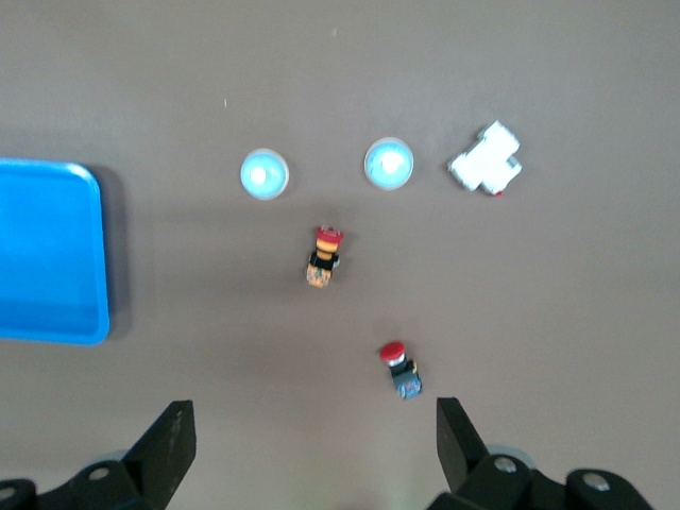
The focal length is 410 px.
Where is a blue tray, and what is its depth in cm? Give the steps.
Location: (53, 270)
Opposite edges: (54, 163), (54, 341)
Apparent size = 341 - 163 = 178 px
Actual size ≈ 26.2 cm
Distance from the camera = focal length * actual size / apparent size = 410 * 26.2 / 178 = 60.3 cm
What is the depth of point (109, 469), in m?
0.106
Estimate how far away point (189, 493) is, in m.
0.691
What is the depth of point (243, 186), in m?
0.565
